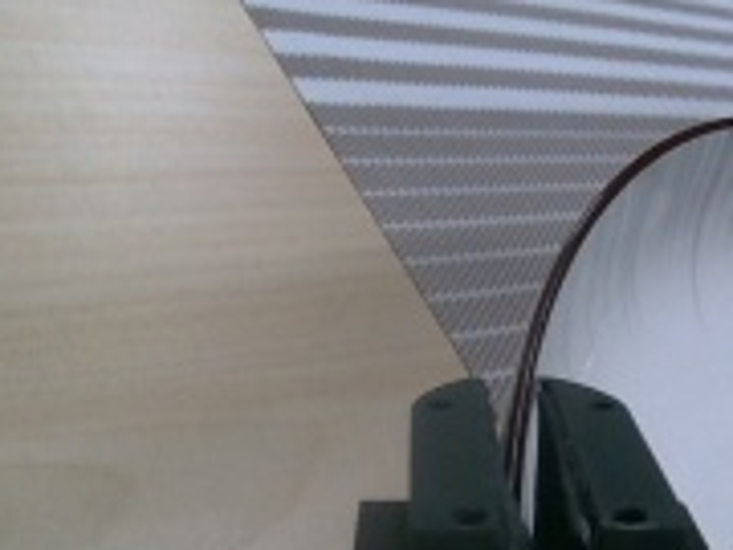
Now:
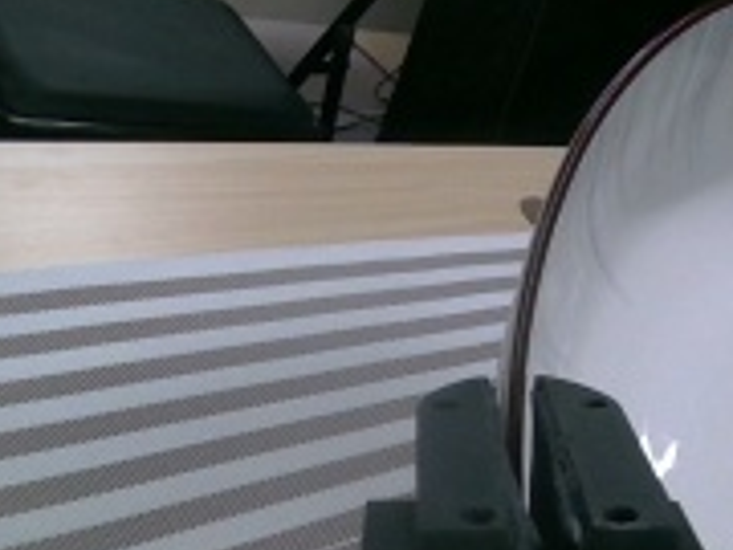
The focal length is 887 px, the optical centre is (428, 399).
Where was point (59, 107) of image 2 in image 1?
out of view
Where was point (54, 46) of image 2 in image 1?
out of view
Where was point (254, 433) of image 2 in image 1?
[509, 36]
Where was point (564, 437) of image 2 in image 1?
on the gripper
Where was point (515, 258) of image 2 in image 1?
out of view
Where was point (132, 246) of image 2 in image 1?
out of view
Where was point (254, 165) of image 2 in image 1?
out of view
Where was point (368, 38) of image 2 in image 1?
out of view
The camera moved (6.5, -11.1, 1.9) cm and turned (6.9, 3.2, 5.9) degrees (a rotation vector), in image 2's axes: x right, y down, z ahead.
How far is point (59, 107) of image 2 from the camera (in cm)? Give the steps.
Match in image 1: out of view, so can't triangulate
Depth ≈ 89.8 cm
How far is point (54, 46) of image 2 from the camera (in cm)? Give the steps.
Match in image 1: out of view, so can't triangulate
Depth ≈ 94.8 cm
